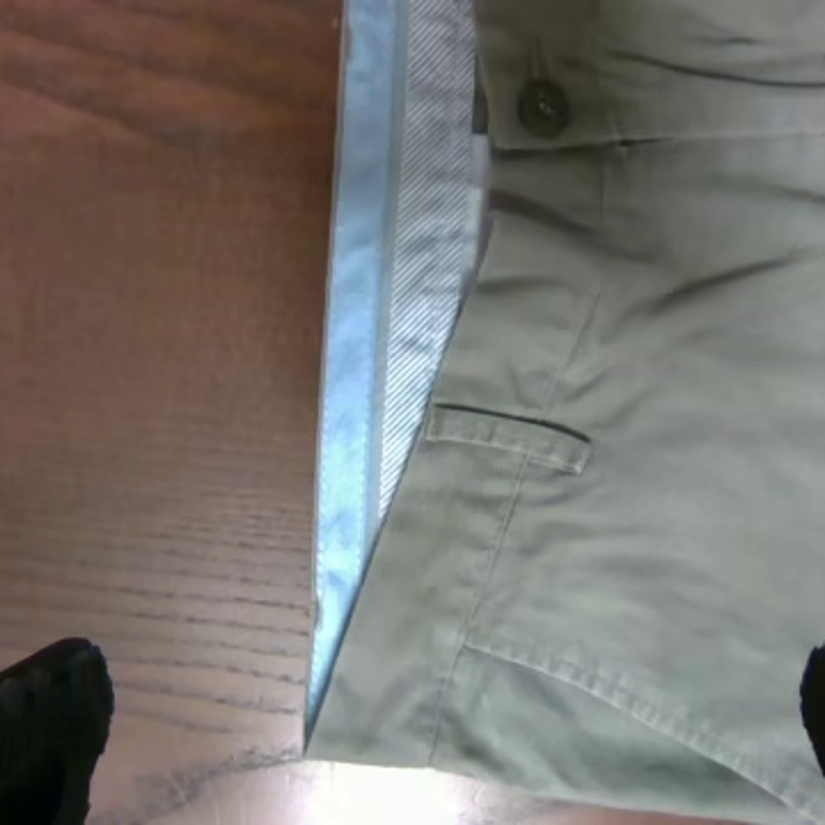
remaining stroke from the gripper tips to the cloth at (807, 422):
13.4 cm
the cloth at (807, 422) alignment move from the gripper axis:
Right by 10.8 cm, down by 3.1 cm
